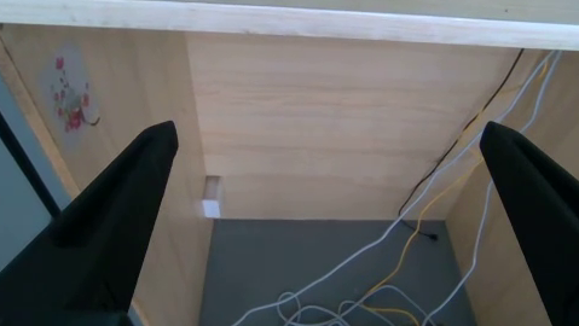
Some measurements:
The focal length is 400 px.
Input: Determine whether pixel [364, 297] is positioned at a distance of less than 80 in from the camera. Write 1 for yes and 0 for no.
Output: 1
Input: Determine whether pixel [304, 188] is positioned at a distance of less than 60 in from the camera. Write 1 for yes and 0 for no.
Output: 1
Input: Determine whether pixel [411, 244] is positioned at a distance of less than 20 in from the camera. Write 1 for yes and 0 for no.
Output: 0
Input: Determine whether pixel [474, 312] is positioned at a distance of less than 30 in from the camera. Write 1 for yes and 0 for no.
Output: 0
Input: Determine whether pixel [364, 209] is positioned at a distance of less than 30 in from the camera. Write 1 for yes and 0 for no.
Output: 0
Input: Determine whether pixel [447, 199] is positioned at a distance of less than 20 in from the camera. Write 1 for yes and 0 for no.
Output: 0
